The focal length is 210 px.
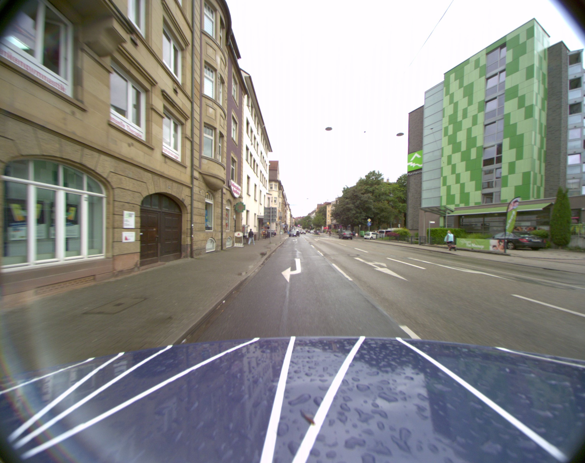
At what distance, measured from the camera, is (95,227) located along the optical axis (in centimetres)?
566

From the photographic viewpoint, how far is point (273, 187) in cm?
5066

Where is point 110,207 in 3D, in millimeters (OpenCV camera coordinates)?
(-5053, -732, 5681)

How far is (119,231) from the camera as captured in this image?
5941mm

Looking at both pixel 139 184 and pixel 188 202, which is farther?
pixel 188 202

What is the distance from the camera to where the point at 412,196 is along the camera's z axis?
33.5 metres

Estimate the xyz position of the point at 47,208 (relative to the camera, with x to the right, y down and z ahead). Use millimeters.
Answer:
(-5679, -576, 4737)

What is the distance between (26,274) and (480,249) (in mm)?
22704

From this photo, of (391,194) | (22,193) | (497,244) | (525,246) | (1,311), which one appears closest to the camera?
(1,311)

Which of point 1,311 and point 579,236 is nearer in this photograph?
point 1,311

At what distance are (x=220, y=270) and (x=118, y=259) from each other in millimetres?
3176

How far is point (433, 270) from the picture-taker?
8.17 m

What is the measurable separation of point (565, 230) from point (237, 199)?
2526cm

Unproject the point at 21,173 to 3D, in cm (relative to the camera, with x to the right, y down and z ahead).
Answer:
(-524, -115, 395)

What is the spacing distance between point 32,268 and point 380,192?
6404 centimetres

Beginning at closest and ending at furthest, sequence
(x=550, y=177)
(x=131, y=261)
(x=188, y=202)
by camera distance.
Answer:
1. (x=131, y=261)
2. (x=188, y=202)
3. (x=550, y=177)

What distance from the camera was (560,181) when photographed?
2117 cm

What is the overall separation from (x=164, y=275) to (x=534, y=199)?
3241 cm

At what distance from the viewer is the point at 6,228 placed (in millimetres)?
4045

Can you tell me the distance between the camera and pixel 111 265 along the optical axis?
571cm

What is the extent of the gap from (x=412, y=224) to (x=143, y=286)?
36503mm

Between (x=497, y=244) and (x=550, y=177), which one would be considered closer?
(x=497, y=244)

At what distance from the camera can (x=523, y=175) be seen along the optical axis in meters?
20.8
